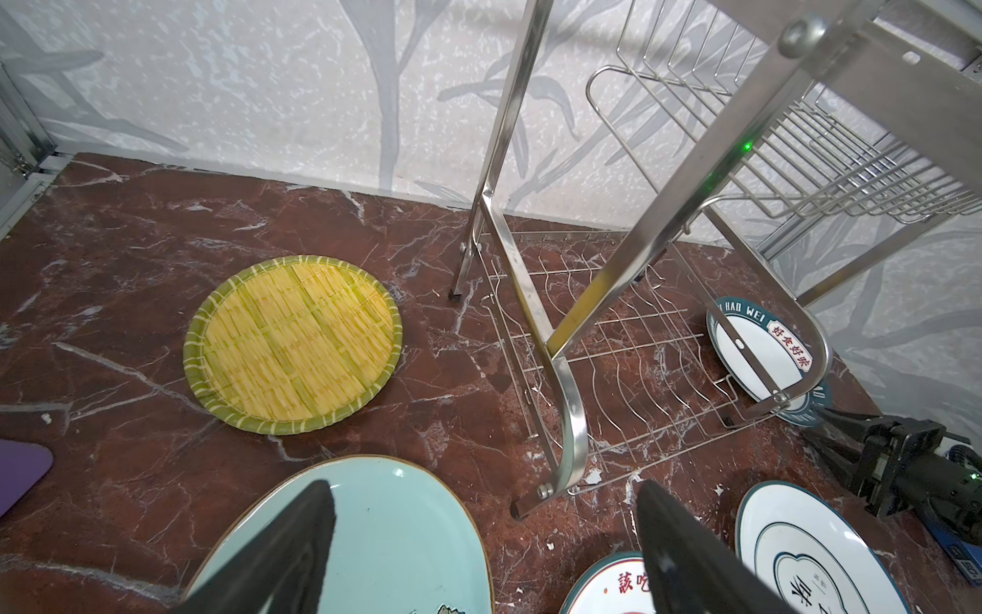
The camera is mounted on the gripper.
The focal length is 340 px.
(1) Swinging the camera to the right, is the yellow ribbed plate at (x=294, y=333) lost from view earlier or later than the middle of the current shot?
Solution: earlier
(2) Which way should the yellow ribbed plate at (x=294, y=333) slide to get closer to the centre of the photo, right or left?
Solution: right
